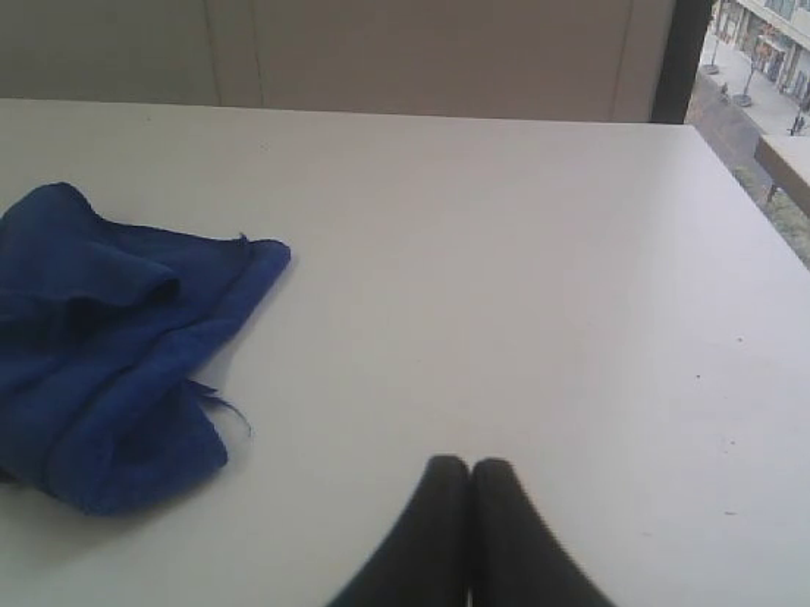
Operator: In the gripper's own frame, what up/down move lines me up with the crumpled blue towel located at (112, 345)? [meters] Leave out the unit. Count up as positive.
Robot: -0.073
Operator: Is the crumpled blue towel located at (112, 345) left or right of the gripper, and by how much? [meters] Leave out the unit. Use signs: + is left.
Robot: 0.183
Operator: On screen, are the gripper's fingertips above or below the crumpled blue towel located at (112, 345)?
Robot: below
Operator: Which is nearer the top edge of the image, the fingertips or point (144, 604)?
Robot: the fingertips
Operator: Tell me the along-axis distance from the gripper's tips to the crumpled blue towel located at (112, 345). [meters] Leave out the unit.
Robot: 0.253
